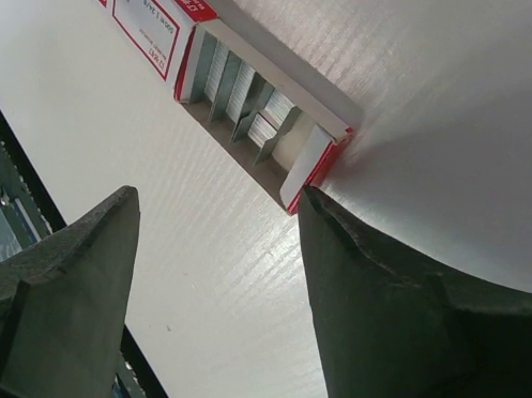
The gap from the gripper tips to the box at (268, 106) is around 3.4 cm.
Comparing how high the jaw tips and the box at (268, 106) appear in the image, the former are lower.
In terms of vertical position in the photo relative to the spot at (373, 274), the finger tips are further up.
